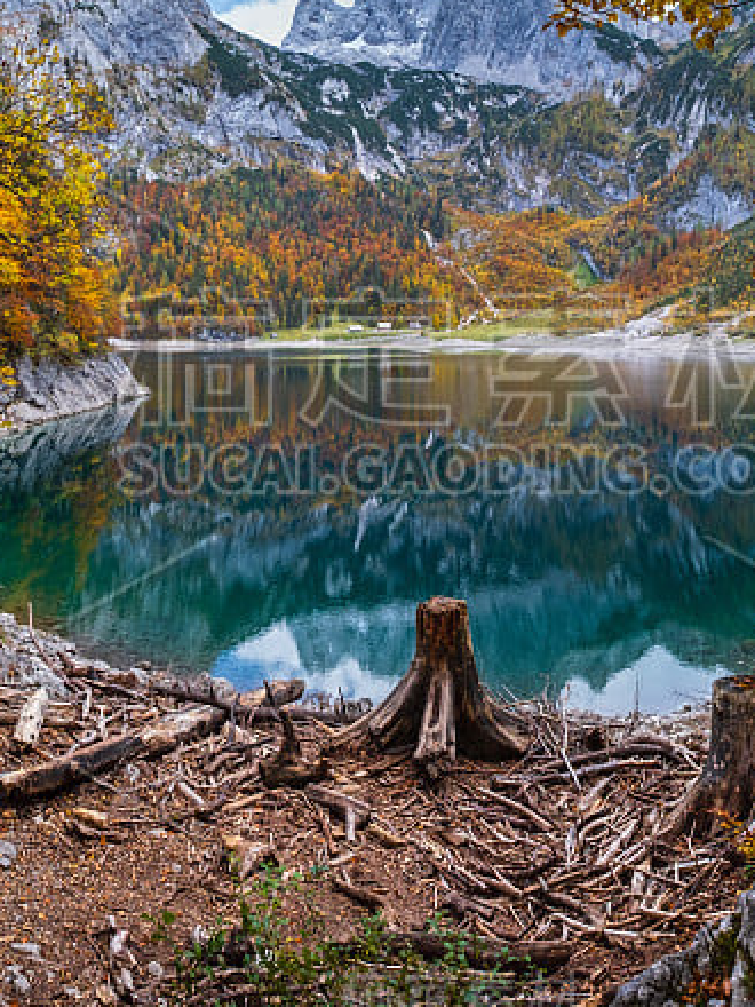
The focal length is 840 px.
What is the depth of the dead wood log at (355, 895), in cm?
539.1
